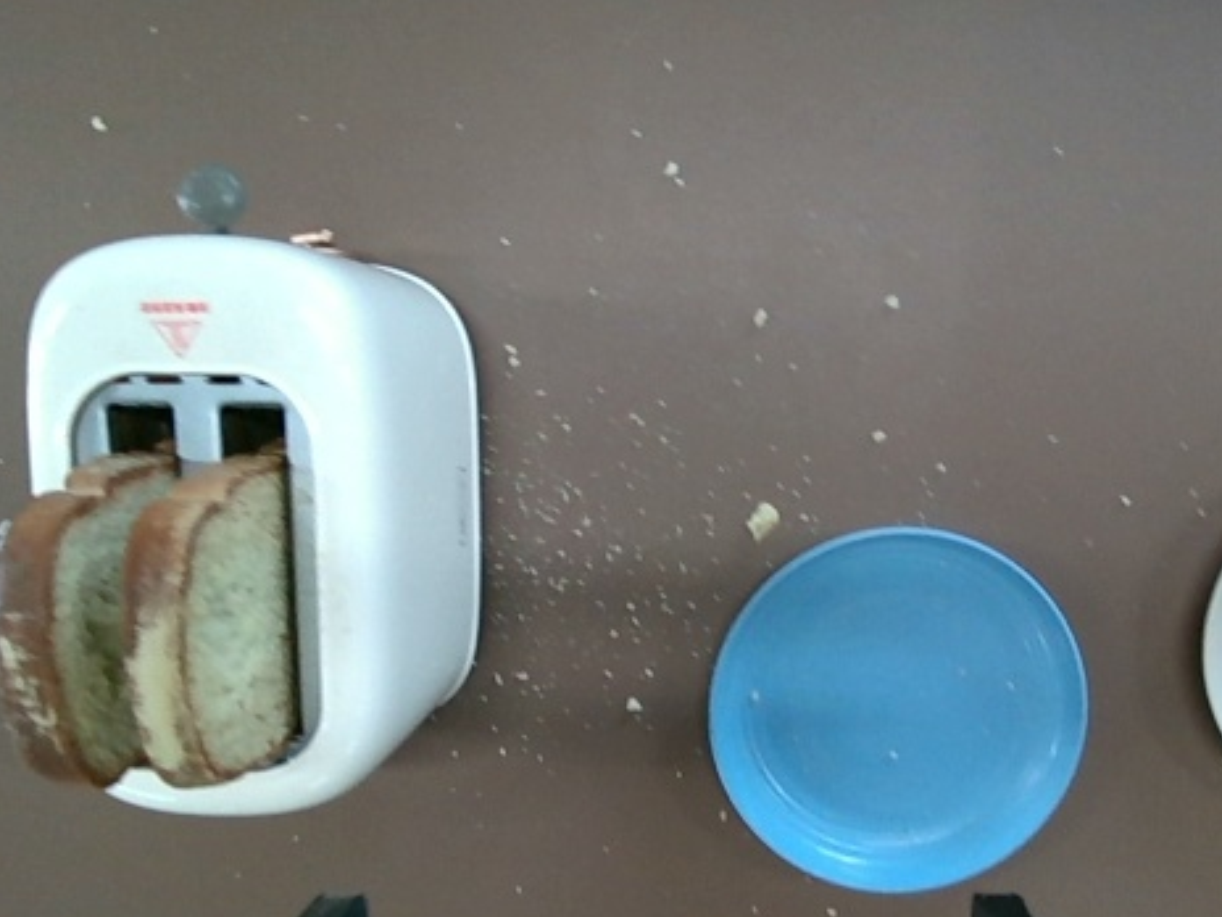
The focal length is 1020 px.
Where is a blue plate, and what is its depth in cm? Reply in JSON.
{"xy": [902, 678], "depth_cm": 54.7}
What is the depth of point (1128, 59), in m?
0.510
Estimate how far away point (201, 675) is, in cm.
32.4
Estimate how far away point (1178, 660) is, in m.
0.553
